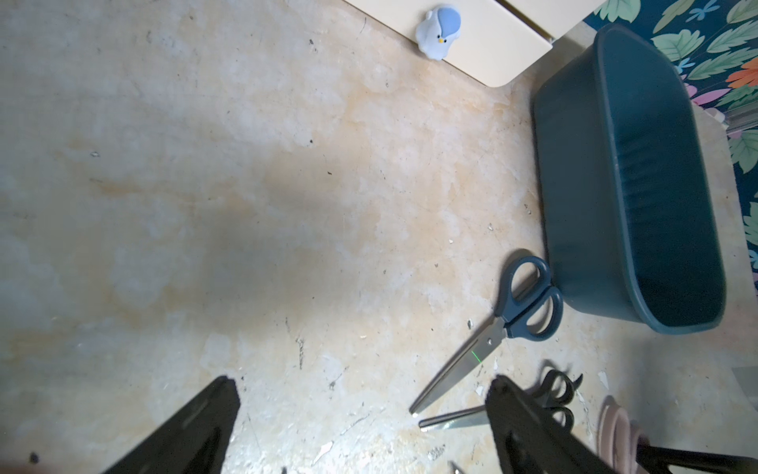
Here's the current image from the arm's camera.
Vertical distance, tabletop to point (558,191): 2.1 cm
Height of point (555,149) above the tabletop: 2.2 cm
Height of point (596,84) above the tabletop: 6.3 cm
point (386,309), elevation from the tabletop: 0.0 cm
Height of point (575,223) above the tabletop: 3.3 cm
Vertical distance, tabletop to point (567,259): 2.2 cm
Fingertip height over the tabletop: 7.1 cm
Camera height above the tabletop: 16.6 cm
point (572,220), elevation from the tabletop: 3.1 cm
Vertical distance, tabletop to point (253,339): 0.0 cm
